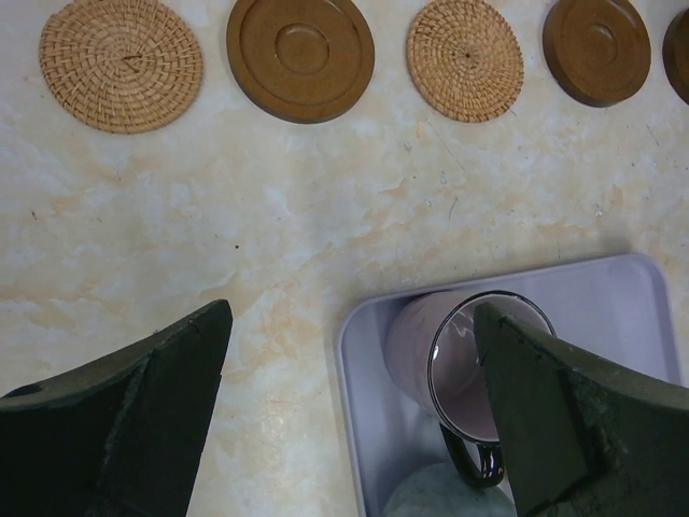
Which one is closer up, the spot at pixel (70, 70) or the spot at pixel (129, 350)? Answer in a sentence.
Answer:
Pretty sure it's the spot at pixel (129, 350).
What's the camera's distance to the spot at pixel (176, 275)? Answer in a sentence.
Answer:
The depth is 285 millimeters.
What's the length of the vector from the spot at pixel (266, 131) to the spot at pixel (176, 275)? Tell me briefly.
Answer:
approx 120 millimeters
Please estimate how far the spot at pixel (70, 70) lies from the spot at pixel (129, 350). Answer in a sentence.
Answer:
It comes to 259 millimeters.
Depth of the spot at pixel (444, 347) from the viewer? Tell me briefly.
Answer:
321 millimeters, roughly.
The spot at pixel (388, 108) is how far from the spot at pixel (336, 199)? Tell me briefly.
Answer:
~86 millimeters
